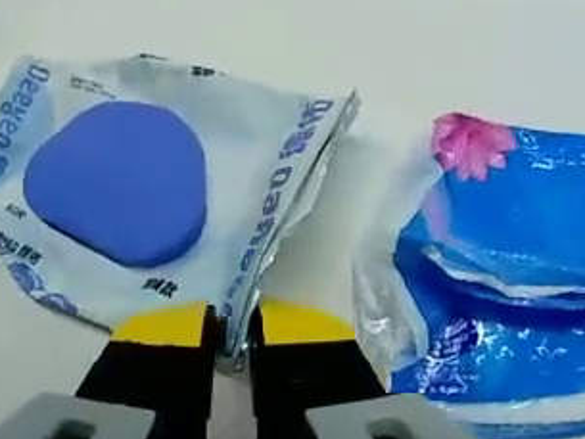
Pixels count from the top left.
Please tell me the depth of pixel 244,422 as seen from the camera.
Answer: That's 12.5 centimetres.
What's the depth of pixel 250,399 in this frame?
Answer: 12.7 centimetres or so.
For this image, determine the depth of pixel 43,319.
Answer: Close to 15.5 centimetres.
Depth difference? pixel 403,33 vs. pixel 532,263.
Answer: Around 7.6 centimetres deeper.
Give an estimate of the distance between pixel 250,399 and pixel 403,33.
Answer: Looks like 16.6 centimetres.
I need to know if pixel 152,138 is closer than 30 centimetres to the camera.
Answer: yes
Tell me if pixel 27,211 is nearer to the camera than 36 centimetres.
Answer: yes
